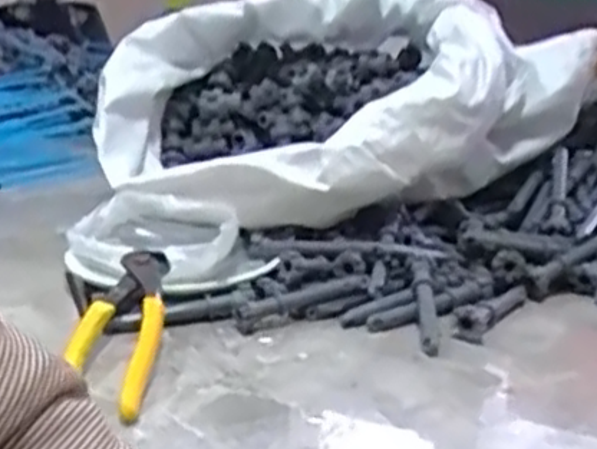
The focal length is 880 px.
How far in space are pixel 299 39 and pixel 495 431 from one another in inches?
20.72

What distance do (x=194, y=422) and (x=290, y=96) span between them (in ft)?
1.46

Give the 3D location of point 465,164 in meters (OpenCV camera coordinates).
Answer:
(0.134, -0.048, 0.708)

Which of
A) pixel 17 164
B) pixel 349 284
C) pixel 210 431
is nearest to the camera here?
pixel 210 431

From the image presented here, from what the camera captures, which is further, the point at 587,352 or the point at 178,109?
the point at 178,109

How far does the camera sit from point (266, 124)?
0.82 m

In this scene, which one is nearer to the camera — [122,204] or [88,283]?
[88,283]

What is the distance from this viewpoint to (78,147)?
3.836 feet

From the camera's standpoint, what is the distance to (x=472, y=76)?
0.65m

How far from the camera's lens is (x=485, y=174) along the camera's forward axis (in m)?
0.70

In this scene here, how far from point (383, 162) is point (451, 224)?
0.290 feet

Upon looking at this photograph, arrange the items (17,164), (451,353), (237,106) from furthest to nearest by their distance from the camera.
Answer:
(17,164)
(237,106)
(451,353)

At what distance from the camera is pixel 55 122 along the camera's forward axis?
3.909ft

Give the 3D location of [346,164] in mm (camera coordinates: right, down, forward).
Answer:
(33, -42, 615)

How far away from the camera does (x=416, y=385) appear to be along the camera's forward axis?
0.48 m

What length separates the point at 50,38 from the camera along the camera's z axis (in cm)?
150.7

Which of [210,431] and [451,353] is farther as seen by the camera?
[451,353]

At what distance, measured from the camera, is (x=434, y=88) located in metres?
0.64

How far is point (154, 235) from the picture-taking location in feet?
2.17

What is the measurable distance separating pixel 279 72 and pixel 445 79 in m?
0.26

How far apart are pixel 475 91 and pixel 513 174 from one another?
0.471ft

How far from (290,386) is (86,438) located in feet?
0.66

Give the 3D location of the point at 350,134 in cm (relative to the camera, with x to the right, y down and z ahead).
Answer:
(3.7, -6.3, 62.0)
